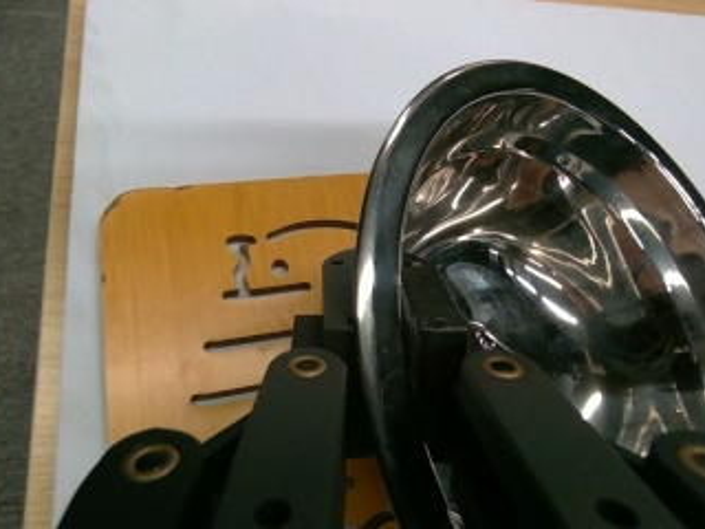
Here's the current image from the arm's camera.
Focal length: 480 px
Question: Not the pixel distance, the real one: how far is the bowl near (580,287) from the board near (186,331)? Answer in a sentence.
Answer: Between the bowl near (580,287) and the board near (186,331), the distance is 13.8 cm.

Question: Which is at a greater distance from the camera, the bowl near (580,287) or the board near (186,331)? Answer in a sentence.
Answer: Checking the bowl near (580,287) against the board near (186,331), the farther from the camera turns out to be the bowl.

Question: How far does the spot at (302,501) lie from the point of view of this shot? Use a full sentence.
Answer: The distance from the camera to the spot at (302,501) comes out to 5.0 cm.

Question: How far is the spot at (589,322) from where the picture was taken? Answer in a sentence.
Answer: From the lens, the spot at (589,322) is about 17.4 cm away.

